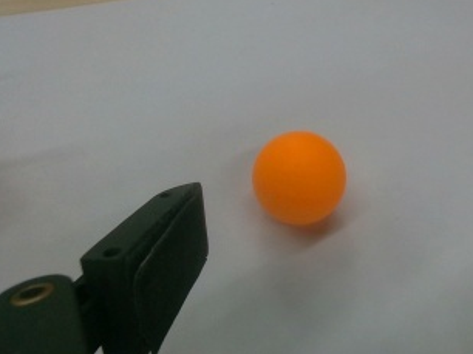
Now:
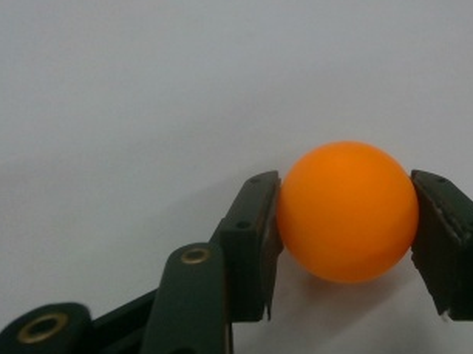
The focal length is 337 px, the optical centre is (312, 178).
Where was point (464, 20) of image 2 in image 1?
[424, 37]
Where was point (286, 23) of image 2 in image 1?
[278, 40]
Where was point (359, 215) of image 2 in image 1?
[325, 171]
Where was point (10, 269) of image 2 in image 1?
[77, 216]
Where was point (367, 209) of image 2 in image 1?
[330, 167]
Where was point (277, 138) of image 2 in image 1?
[270, 127]
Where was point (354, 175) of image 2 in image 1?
[322, 145]
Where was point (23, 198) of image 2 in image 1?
[82, 169]
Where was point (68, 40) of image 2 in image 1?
[106, 53]
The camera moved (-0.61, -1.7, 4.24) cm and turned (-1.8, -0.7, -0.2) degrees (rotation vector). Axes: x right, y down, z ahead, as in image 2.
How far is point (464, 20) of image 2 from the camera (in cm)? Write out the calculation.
In image 1: (424, 37)
Lens distortion: small
Corrected for the turn = (424, 37) rotated by (1.8, 0.7, 0.2) degrees = (431, 24)
Parallax in x = 431 - 464 = -33 px
Pixels from centre = 431 - 312 = 119 px
Depth = (focal length * move right - pixels from centre * move ahead) / parallax = (337 * (-0.61) - 119 * 4.24) / (-33) = (-205.57 - 504.56) / (-33) = -710.13 / (-33) = 21.5 cm
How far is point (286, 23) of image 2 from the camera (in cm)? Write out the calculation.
In image 1: (278, 40)
Lens distortion: small
Corrected for the turn = (278, 40) rotated by (1.8, 0.7, 0.2) degrees = (282, 28)
Parallax in y = 28 - 23 = 5 px, too small to triangulate
Depth by eye: about 18.5 cm
